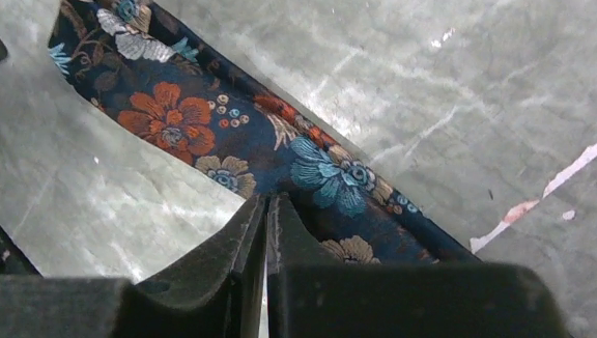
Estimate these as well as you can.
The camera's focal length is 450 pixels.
the counter at pixel x=460, y=25 depth value	4.8 in
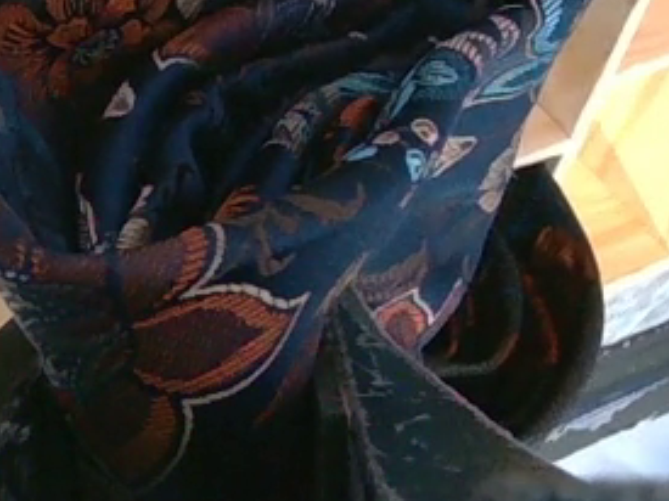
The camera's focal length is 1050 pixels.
the spot at pixel x=662, y=346 depth value	23.2 in
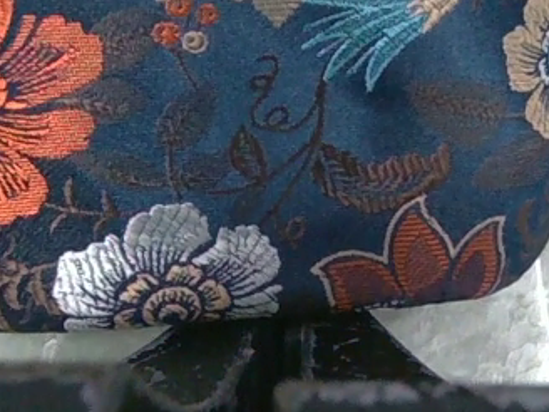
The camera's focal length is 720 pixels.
the spot at pixel x=456, y=97 depth value	3.7 in
